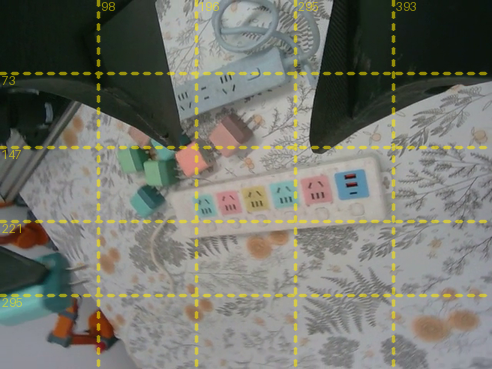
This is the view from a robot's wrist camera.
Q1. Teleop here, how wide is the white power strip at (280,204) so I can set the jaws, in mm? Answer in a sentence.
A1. The width of the white power strip at (280,204) is 78 mm.

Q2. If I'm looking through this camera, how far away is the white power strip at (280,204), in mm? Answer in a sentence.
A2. The camera is separated from the white power strip at (280,204) by 395 mm.

